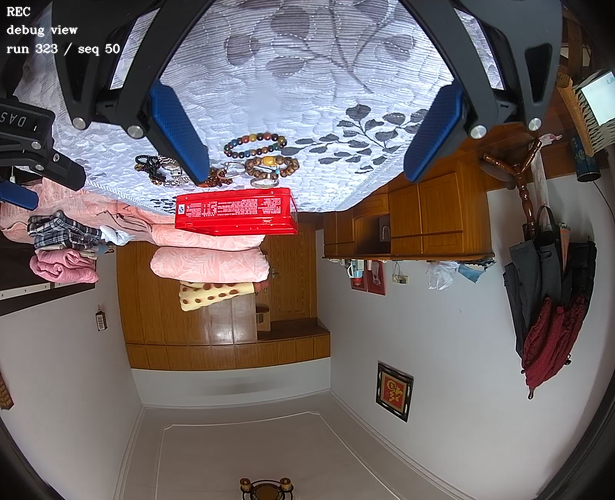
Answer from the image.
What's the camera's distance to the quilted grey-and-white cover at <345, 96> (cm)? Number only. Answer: 16
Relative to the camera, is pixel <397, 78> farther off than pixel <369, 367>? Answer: no
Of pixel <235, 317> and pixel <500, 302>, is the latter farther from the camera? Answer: no
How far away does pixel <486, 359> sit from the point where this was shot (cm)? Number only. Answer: 138
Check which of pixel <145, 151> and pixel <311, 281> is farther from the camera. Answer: pixel <311, 281>
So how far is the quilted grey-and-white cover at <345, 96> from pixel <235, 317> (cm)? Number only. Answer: 382
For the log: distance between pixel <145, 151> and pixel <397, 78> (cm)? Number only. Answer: 28
